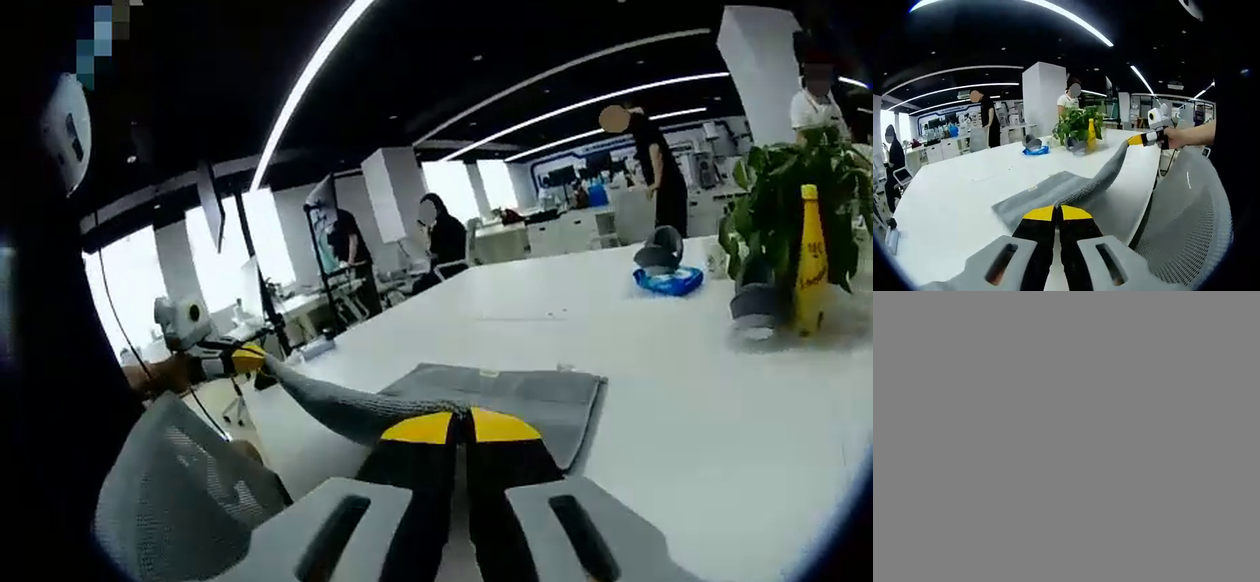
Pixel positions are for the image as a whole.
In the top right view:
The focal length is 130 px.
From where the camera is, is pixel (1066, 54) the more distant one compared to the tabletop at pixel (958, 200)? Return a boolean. True
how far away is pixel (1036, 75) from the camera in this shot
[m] 3.312 meters
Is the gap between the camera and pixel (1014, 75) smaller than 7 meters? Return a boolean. True
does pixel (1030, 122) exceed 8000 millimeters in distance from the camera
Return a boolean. False
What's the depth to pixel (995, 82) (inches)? 171.0 inches
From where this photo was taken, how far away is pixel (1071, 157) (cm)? 74.2 centimeters
